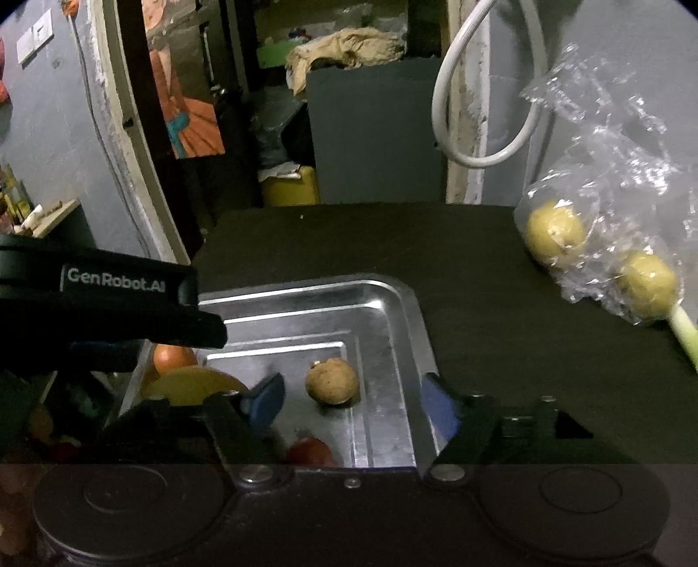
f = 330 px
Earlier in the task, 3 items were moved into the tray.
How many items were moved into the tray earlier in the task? Earlier in the task, 3 items were moved into the tray.
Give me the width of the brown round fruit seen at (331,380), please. 1.2 inches
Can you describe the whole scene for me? A gripper is held over a dark table with a shiny metal tray holding several round, fruit-like items. Clear plastic bags with yellow items inside lie to the right. Behind the table there is a cluttered room with grey walls and a poster.
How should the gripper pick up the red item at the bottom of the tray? Gently, with light pressure.
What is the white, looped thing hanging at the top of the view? It is a thick white hose or cable bent into a loop.
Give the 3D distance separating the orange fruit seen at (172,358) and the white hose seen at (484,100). 23.5 inches
